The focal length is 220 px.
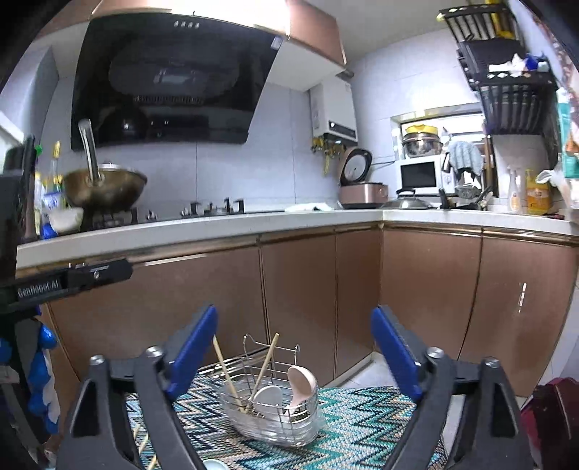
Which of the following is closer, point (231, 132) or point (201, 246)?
point (201, 246)

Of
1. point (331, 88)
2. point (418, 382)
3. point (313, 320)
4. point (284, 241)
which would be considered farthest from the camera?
point (331, 88)

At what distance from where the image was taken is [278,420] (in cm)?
22.1

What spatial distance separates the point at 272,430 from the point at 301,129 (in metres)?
1.49

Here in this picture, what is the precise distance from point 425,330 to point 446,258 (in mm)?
326

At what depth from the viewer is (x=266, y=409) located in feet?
0.73

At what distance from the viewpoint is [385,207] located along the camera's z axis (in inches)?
38.22

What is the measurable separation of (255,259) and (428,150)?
1280 mm

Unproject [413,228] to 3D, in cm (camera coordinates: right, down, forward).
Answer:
(47.9, -7.3, 81.0)

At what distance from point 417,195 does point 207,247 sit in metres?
1.26

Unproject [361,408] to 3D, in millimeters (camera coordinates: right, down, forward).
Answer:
(119, 289, 308)

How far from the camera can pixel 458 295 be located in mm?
672

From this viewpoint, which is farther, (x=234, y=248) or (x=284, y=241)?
(x=284, y=241)

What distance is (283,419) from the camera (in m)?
0.22

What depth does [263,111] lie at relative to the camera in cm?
113.8

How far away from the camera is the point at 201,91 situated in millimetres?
696

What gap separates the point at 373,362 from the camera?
1028mm
